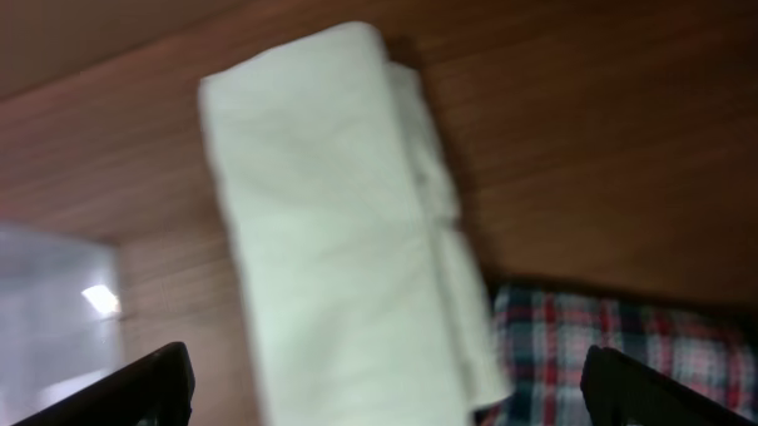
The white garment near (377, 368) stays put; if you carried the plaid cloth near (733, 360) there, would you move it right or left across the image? Left
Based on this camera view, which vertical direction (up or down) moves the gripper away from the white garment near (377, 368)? Up
